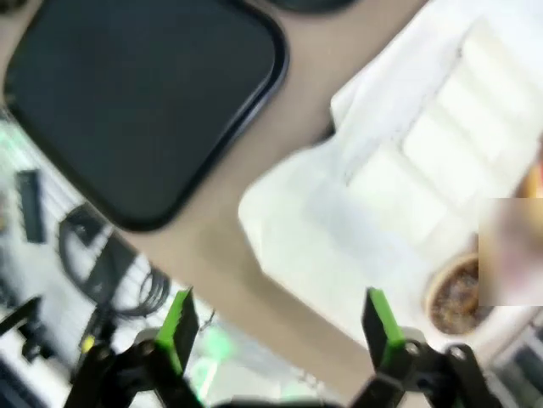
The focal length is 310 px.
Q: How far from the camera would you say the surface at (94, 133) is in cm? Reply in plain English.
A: 26.4cm.
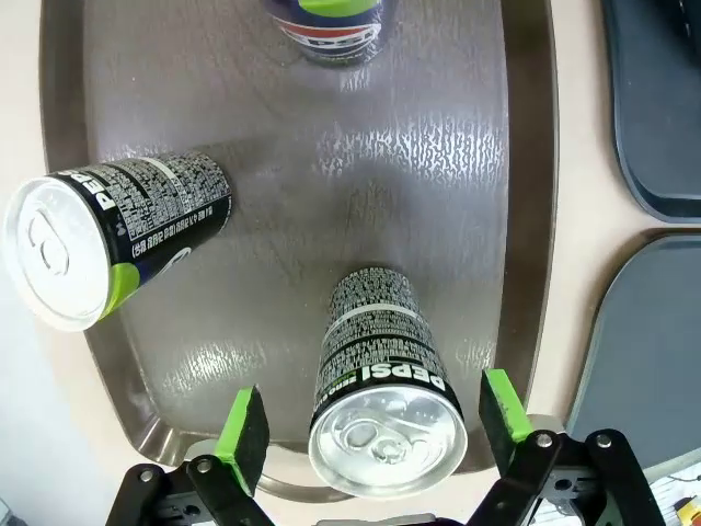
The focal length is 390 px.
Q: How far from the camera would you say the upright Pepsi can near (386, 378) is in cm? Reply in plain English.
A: 11.7cm.
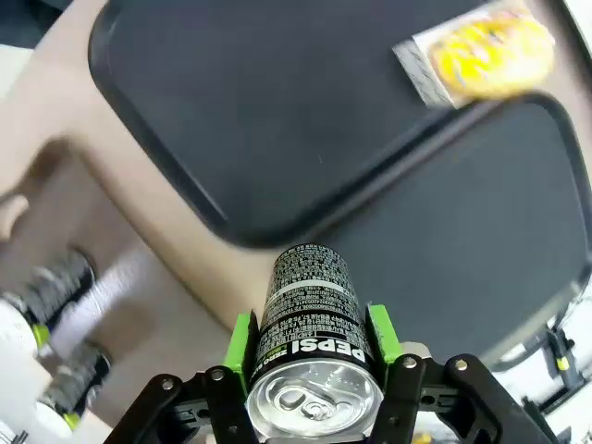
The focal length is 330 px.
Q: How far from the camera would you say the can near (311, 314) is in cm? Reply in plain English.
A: 12.1cm.
